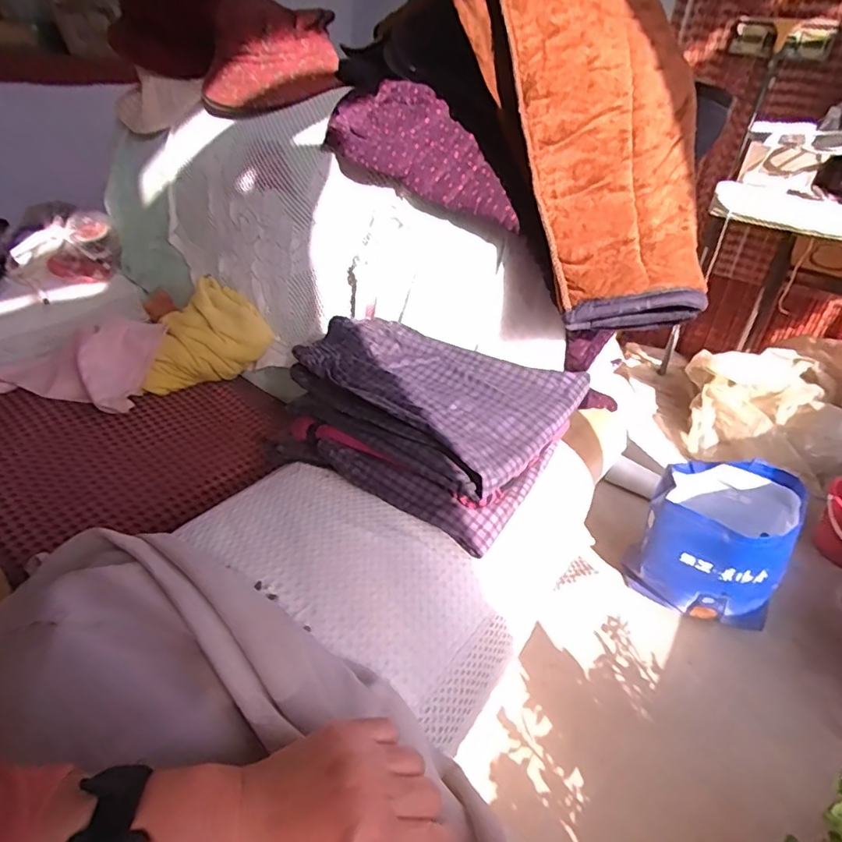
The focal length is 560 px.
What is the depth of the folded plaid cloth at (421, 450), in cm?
67.3
